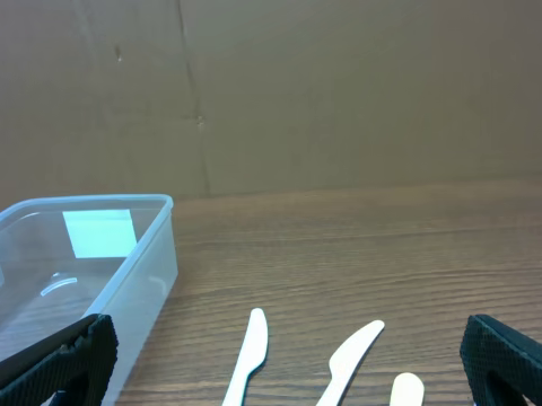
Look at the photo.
From the lens, the spot at pixel <377, 202> is about 573 mm away.
Seen from the camera, of the spot at pixel <447, 360> and the spot at pixel <86, 183> the further one is the spot at pixel <86, 183>.
Given the spot at pixel <14, 29> and the spot at pixel <12, 220>, the farther one from the lens is the spot at pixel <14, 29>.
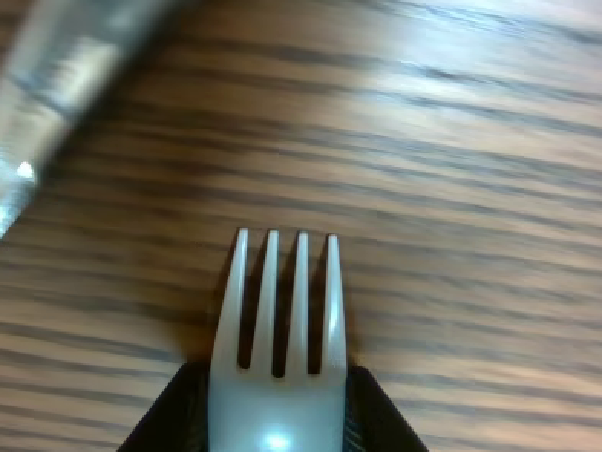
From the lens, the spot at pixel <543, 13> is about 73 mm away.
Seen from the camera, of the spot at pixel <192, 409> and the spot at pixel <418, 336> the further one is the spot at pixel <418, 336>.
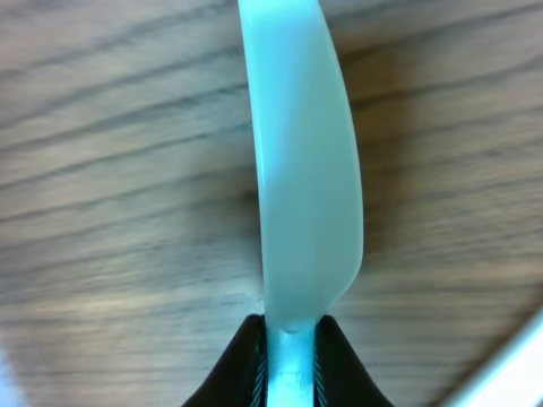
From the lens, the spot at pixel <391, 16> is about 81 mm away.
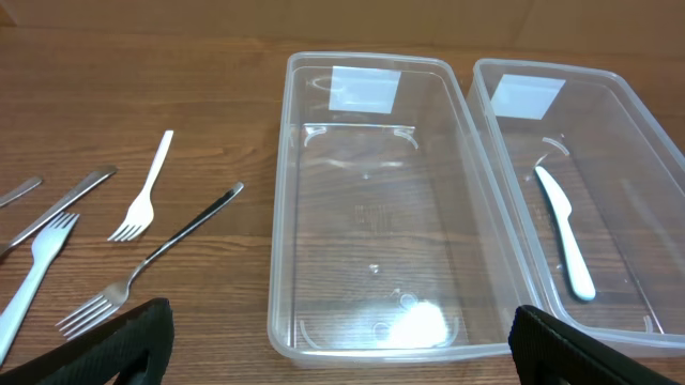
From the lens, the spot at pixel <438, 191> is about 411 mm away.
